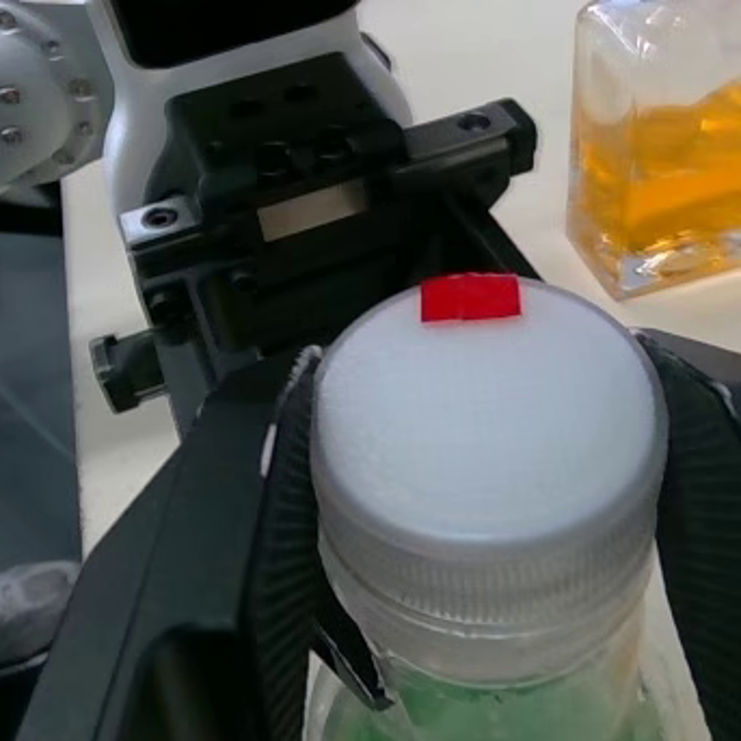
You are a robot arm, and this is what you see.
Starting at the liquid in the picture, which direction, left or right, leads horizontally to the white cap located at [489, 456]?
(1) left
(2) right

(1)

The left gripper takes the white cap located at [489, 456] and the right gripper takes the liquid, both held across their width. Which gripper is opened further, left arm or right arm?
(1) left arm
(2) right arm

(2)

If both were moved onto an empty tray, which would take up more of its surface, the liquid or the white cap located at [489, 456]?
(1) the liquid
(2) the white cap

(1)

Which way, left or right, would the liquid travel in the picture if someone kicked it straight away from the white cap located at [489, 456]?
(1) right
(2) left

(1)

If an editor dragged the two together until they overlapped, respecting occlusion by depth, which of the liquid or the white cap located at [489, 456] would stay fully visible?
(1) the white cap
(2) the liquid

(1)

